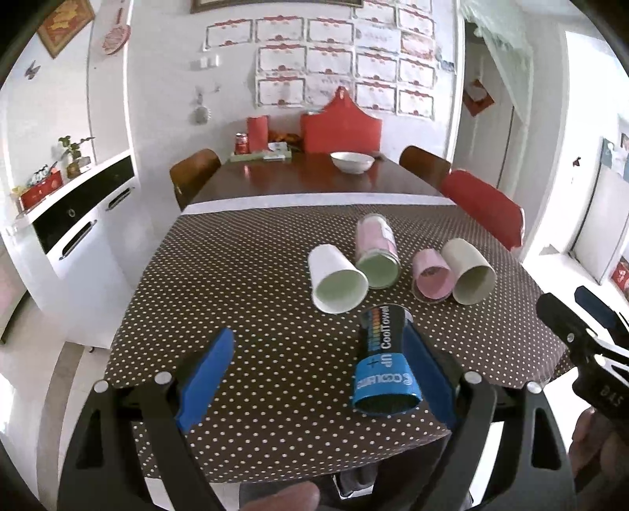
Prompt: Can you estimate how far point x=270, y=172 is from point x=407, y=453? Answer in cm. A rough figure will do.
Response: 91 cm

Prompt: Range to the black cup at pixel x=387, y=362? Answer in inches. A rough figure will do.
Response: 8 in

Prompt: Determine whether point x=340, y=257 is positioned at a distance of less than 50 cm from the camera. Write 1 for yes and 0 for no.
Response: 1

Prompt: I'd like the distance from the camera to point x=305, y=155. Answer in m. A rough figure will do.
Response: 1.12 m

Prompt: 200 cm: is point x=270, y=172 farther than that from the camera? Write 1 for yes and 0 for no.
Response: 0

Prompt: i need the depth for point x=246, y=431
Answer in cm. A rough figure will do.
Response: 19 cm

